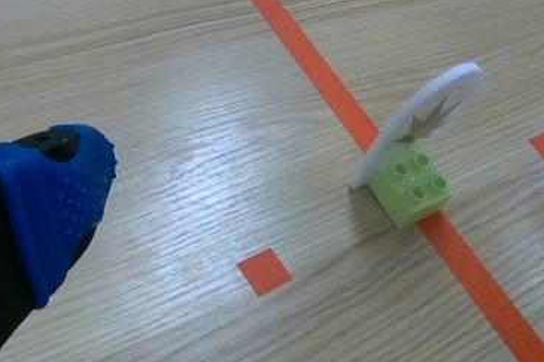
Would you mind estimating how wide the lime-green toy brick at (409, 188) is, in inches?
My estimate is 1.4 in.

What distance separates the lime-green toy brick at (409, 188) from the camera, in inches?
I'd estimate 12.2 in.

